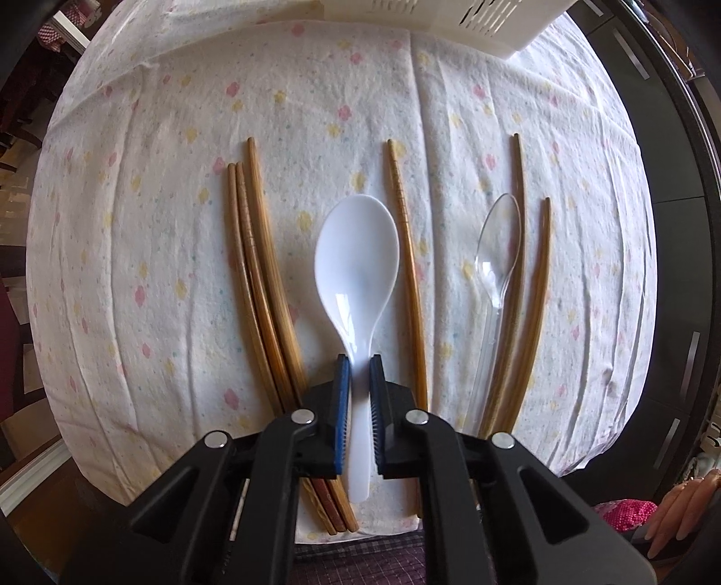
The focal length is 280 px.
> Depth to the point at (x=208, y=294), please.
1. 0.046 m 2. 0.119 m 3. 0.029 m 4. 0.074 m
2
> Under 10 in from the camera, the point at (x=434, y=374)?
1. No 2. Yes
2
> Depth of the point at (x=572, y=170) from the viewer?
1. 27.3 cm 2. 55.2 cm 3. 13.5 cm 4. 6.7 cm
3
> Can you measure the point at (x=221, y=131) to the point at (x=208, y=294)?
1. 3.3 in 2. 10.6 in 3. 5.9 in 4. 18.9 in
1
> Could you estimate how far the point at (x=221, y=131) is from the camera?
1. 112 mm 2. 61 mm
1
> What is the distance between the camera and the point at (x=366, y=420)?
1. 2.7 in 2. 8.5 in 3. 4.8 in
3
